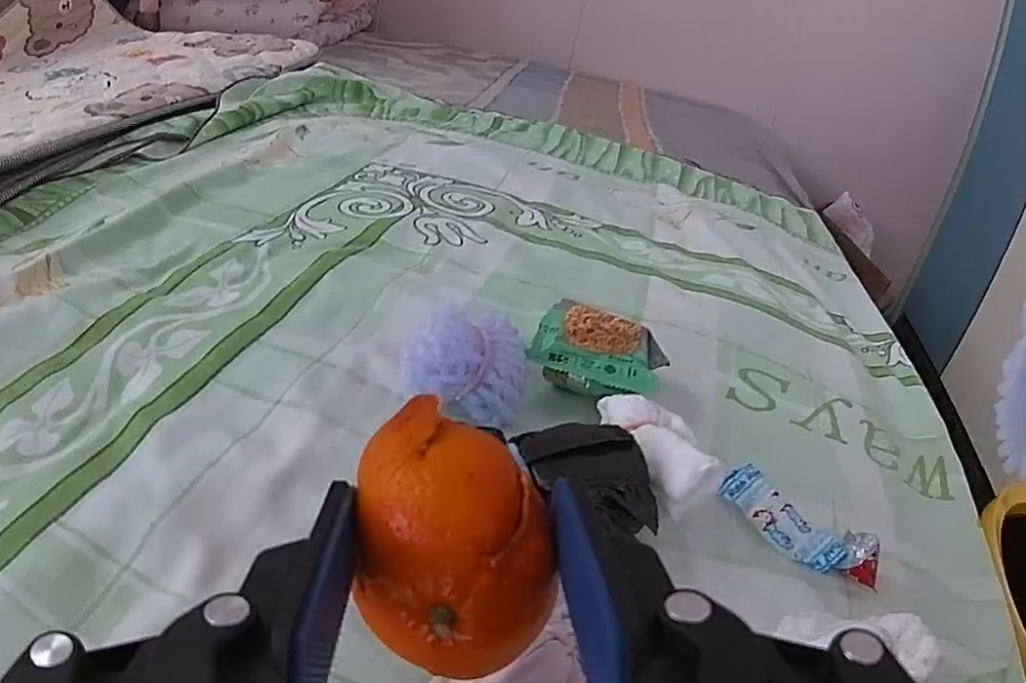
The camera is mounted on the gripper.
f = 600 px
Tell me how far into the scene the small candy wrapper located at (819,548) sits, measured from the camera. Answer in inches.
about 10.0 inches
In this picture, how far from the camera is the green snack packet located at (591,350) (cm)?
about 34.1 centimetres
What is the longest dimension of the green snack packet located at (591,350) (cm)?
about 7.5 centimetres
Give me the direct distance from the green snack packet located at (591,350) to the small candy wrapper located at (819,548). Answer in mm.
about 172 millimetres
